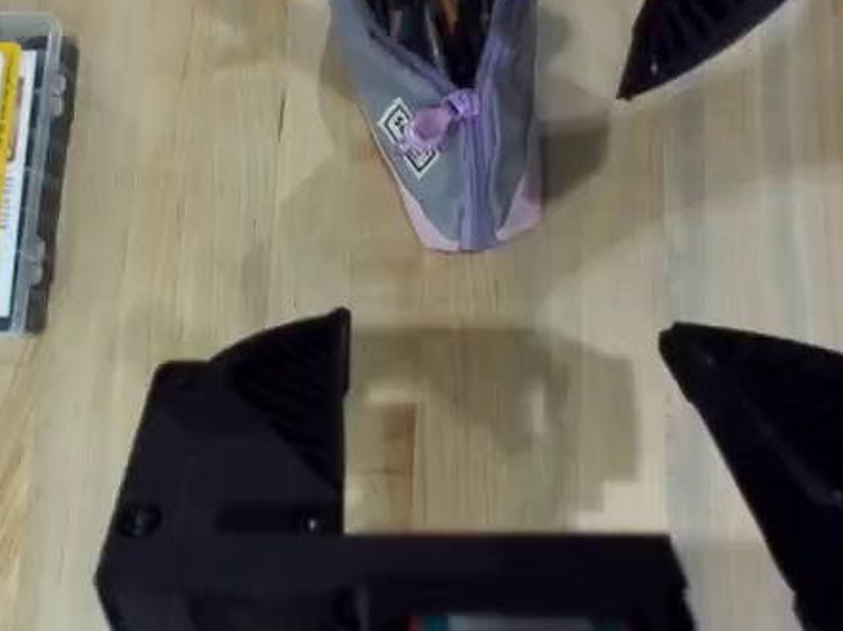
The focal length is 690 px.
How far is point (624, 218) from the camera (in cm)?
40.0
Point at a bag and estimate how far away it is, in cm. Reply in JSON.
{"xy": [456, 134], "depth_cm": 33.4}
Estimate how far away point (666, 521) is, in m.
0.373
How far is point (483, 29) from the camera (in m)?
0.337
